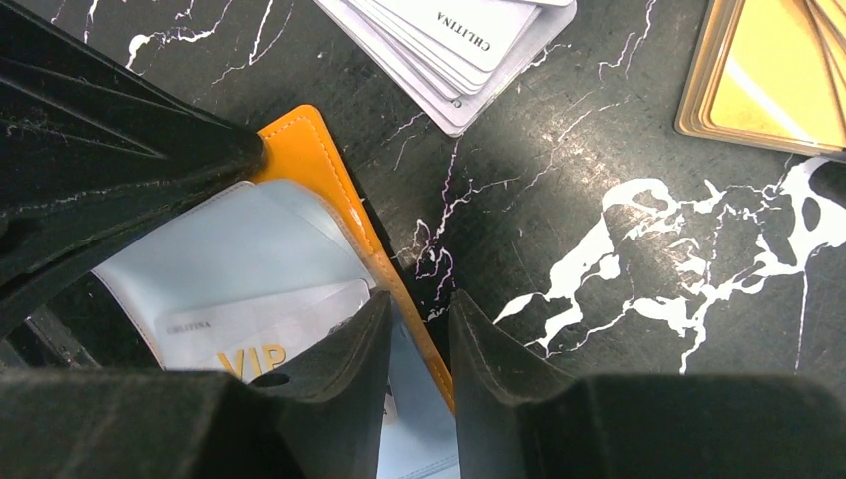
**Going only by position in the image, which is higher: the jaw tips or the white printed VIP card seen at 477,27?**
the white printed VIP card seen at 477,27

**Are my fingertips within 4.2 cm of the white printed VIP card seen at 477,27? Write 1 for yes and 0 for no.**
0

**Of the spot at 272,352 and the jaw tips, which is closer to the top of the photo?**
the jaw tips

